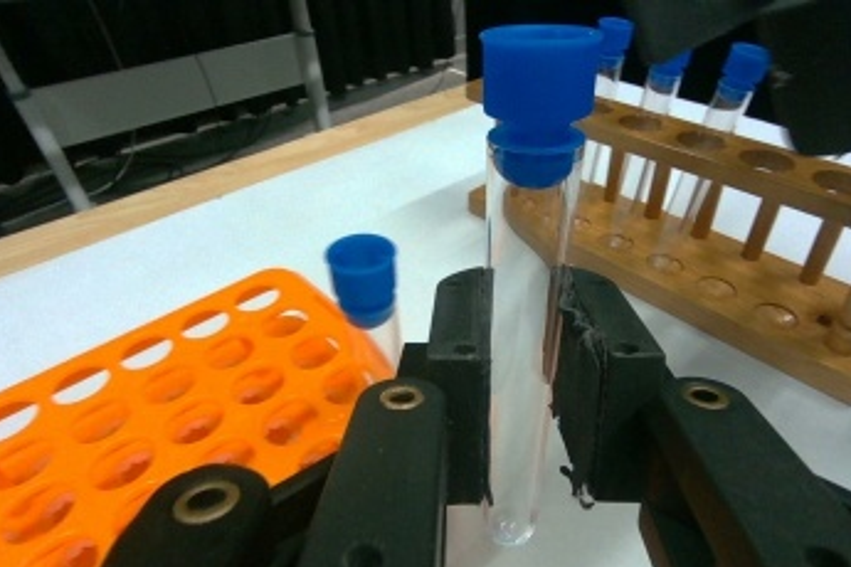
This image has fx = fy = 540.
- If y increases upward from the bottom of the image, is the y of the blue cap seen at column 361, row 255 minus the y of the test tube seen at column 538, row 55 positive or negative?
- Negative.
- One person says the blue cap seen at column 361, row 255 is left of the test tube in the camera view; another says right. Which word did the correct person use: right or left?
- Left.
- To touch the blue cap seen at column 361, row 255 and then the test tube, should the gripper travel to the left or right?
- Right.
